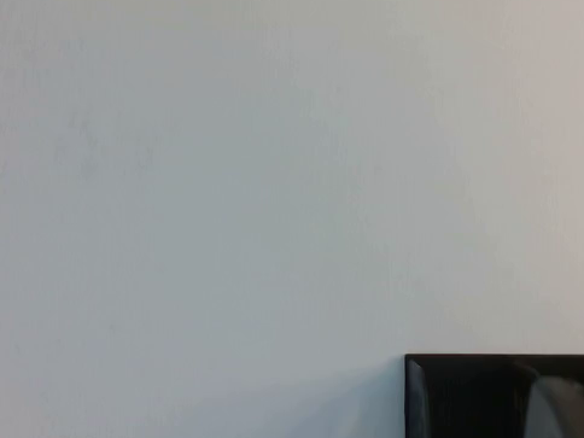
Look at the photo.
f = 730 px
Query: So how far away from us is pixel 304,358 in this picture? Use centimetres. Just the number.
Result: 59.6
Query: Guess how far pixel 524,238 is from the lens. Use centimetres. Just the number.
Result: 59.2
Query: What's the depth to pixel 572,262? Use centimetres. Just the number.
Result: 59.2
Query: Distance from pixel 159,65 to pixel 226,326? Use centimetres. Just the number.
Result: 21.5
